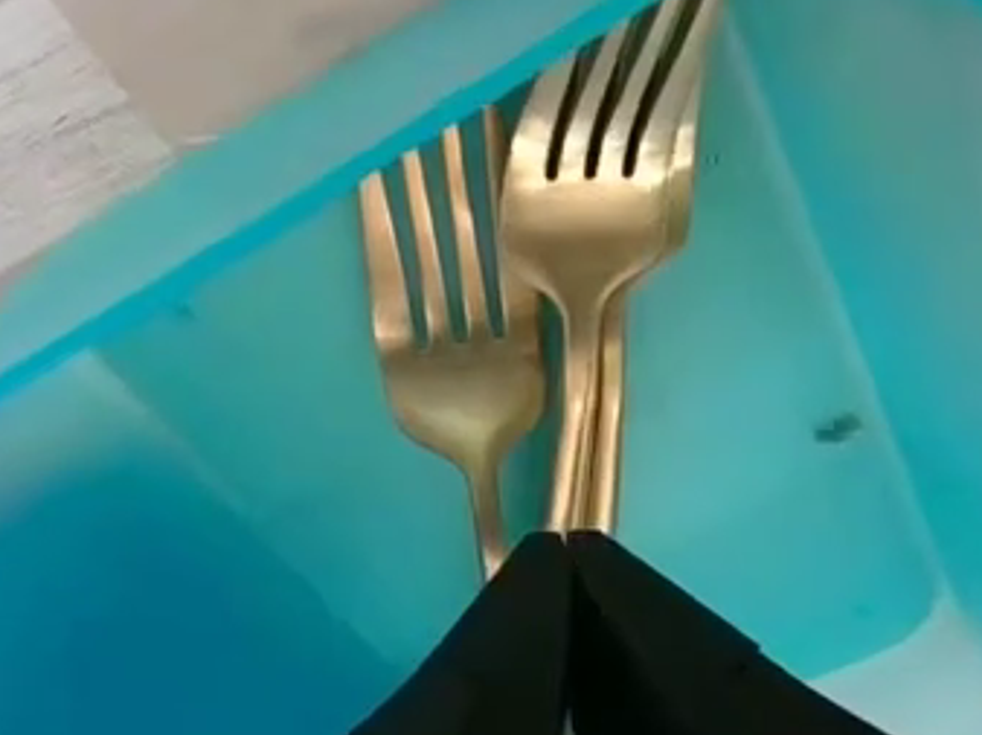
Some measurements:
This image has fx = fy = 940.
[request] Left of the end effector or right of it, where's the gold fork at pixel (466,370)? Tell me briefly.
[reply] The gold fork at pixel (466,370)? left.
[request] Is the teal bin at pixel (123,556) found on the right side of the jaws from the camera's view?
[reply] no
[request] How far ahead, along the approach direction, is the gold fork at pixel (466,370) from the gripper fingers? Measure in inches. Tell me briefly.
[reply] Roughly 1.8 inches.
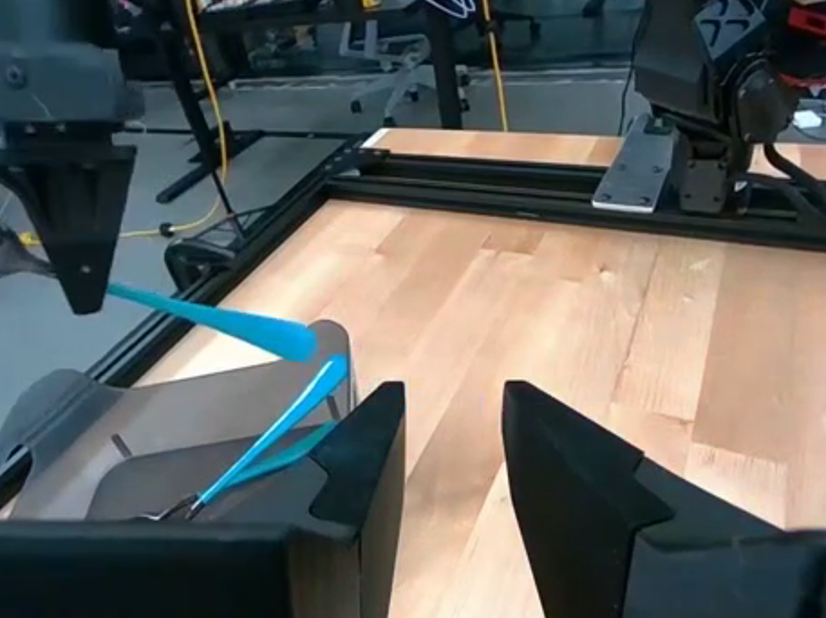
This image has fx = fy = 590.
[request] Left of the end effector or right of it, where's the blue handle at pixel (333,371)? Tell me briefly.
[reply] The blue handle at pixel (333,371)? left.
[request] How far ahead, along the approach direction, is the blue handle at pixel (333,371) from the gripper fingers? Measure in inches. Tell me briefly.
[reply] Roughly 8.3 inches.
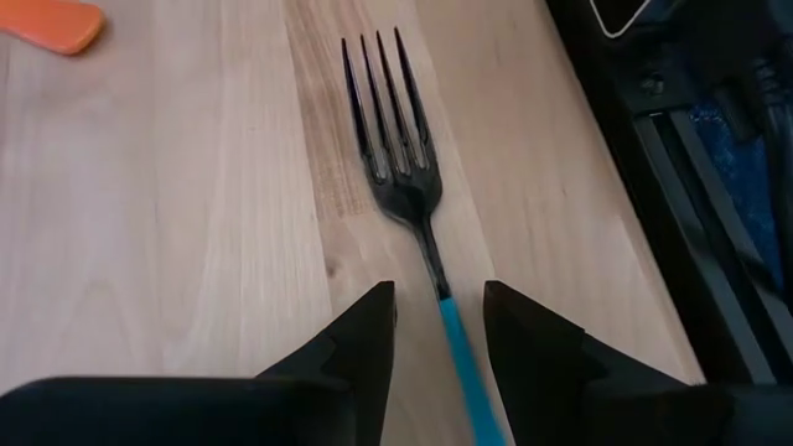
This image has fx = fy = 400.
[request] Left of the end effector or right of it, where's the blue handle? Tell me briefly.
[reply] The blue handle? right.
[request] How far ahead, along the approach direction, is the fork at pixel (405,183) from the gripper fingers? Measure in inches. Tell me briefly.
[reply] Roughly 0.8 inches.
